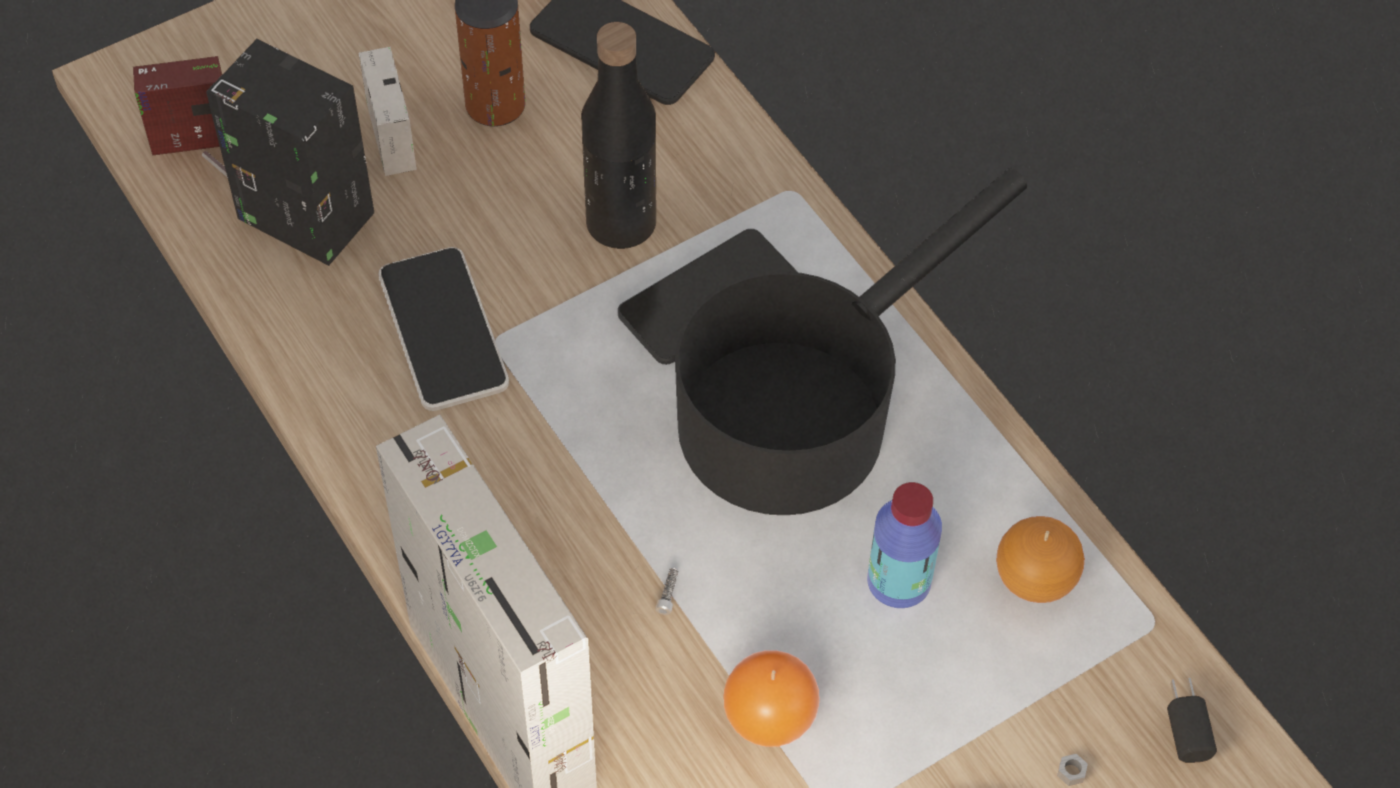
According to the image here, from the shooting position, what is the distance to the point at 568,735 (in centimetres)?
158.9

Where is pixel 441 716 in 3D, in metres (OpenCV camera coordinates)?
(-0.302, 0.377, 2.753)

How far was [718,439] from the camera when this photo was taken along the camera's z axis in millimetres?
1777

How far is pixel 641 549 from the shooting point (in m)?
1.823

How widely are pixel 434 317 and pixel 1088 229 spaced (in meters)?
1.441

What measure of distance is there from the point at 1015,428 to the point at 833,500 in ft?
0.546

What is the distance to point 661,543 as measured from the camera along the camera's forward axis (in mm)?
1827

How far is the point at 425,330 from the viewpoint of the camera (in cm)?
192.7

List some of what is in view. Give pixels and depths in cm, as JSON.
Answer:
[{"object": "can", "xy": [491, 60], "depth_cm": 198.1}, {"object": "box", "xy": [387, 111], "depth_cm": 197.6}]

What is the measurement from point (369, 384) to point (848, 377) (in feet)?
1.274

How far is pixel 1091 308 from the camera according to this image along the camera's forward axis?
3.088 metres

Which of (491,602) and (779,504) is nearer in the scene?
(491,602)

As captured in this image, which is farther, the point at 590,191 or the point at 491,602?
the point at 590,191

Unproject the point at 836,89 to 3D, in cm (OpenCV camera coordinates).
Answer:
(19.1, -42.6, 329.1)

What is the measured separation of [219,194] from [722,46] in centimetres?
142.9

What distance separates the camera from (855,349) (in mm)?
1890

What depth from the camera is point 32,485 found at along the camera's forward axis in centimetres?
292.0

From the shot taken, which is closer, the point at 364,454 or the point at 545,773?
the point at 545,773
